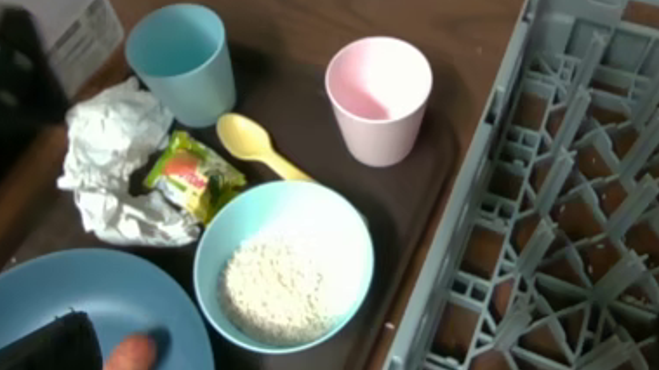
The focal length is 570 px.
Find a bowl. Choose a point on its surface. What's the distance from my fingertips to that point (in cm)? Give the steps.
Where the fingertips would meet: pixel (363, 358), depth ≈ 9.5 cm
Bowl: pixel (284, 204), depth ≈ 41.3 cm
Forward = object depth − fingertip depth = 41.3 − 9.5 = 31.8 cm
Right of the fingertips ≈ -5.9 cm
Down from the fingertips ≈ 0.4 cm
Distance = √(forward² + right² + down²) = √(31.8² + (-5.9)² + 0.4²) = 32.3 cm
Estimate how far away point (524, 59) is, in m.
0.458
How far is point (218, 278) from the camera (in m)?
0.398
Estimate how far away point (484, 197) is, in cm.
43.1
